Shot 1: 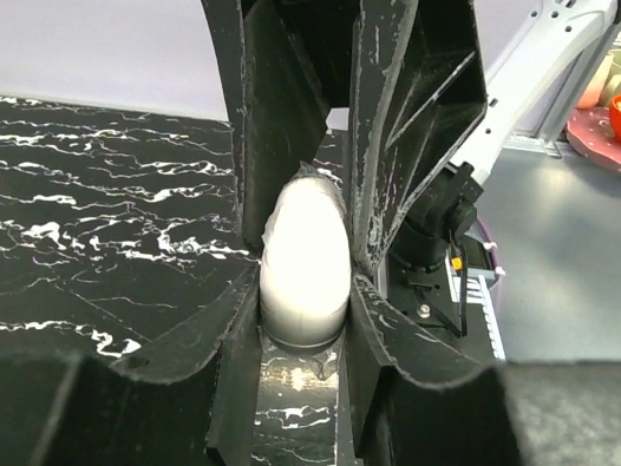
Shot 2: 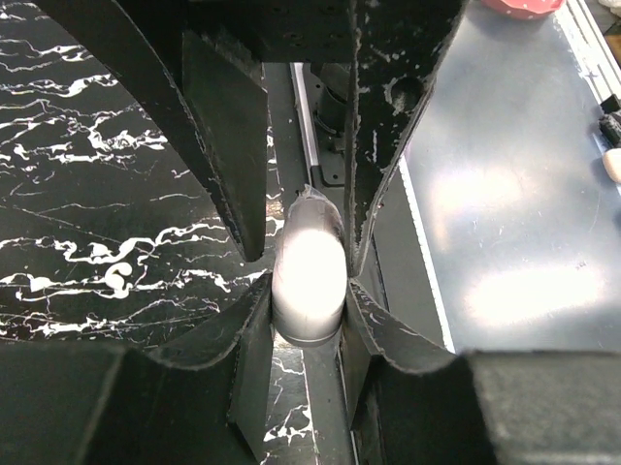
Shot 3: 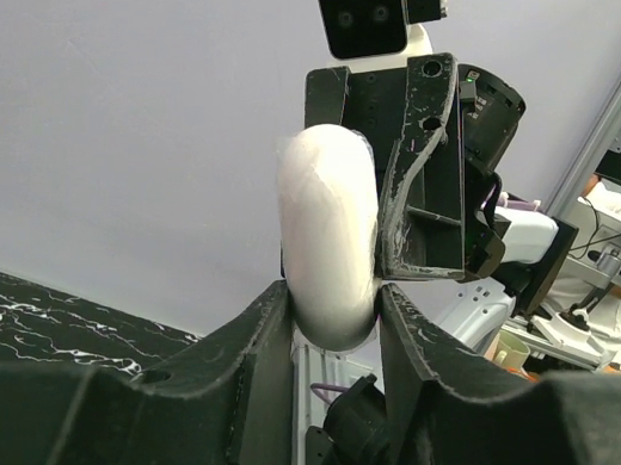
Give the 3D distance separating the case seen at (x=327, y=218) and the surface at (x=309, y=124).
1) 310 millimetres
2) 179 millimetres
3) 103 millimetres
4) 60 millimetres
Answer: 3
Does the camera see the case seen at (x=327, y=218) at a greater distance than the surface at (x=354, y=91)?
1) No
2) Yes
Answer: 1
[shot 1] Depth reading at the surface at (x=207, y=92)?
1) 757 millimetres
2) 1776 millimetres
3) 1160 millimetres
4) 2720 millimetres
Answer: 1
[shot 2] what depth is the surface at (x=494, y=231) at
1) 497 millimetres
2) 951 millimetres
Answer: 1
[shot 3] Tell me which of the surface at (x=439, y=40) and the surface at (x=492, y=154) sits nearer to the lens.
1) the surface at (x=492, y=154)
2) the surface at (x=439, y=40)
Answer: 1
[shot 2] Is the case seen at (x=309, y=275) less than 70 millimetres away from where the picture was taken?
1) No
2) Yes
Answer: 1
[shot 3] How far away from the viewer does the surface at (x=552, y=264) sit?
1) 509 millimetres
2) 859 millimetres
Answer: 1
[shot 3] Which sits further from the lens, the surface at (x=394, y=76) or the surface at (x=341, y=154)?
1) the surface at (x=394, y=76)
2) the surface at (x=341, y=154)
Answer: 1
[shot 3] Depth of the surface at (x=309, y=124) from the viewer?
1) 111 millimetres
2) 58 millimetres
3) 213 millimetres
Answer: 3
